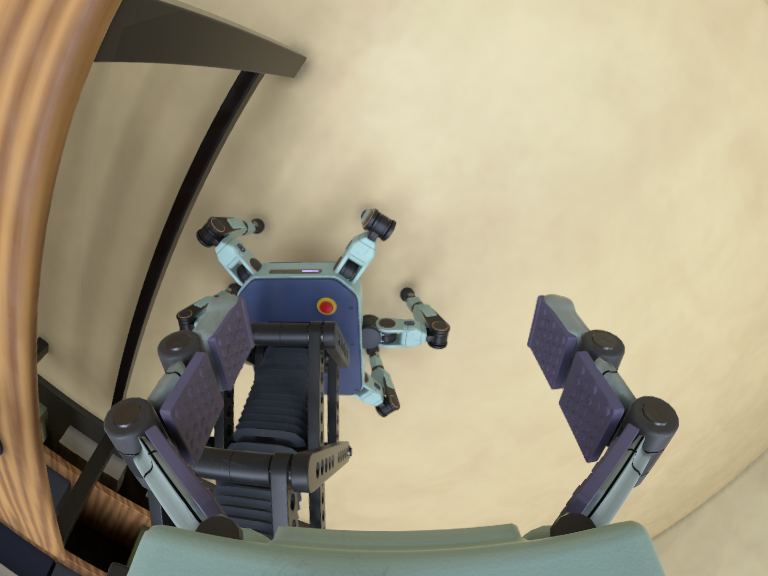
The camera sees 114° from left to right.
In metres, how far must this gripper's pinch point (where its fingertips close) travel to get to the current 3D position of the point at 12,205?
0.359

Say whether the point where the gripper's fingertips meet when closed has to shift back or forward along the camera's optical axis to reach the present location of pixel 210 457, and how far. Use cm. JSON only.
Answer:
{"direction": "forward", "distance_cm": 28.6}

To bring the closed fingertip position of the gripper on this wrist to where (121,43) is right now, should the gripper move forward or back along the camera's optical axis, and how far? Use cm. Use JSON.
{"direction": "forward", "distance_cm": 10.3}

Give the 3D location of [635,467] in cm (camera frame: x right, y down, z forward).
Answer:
(5.9, 4.2, 7.1)

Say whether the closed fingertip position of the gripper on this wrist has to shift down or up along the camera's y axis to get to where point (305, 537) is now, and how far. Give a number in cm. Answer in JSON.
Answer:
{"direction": "down", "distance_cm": 2.5}

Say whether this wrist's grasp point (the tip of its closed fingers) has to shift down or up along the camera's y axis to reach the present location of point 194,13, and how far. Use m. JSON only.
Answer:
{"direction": "up", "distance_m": 0.317}

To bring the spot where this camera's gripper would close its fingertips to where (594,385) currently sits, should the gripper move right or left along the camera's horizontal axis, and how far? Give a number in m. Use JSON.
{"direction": "right", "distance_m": 0.054}

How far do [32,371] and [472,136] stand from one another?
3.598ft

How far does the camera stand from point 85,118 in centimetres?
93.2

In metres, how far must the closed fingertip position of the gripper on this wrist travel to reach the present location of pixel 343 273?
0.779

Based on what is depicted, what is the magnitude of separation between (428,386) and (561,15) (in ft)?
4.389

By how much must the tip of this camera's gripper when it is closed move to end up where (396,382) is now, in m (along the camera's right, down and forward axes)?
(0.044, 0.343, 1.281)

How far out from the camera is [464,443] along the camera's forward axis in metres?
1.600

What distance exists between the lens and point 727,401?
157.8 cm

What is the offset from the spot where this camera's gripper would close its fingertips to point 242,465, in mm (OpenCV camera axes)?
(-178, 209, 283)

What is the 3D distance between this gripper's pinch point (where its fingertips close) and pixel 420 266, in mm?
1062

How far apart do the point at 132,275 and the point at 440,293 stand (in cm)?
111.0

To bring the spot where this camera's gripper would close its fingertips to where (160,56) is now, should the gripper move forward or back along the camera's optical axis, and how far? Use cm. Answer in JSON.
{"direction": "forward", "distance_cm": 17.9}

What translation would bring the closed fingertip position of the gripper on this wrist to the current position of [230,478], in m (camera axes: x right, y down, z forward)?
(-0.197, 0.229, 0.280)

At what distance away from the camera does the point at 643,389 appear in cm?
147.6
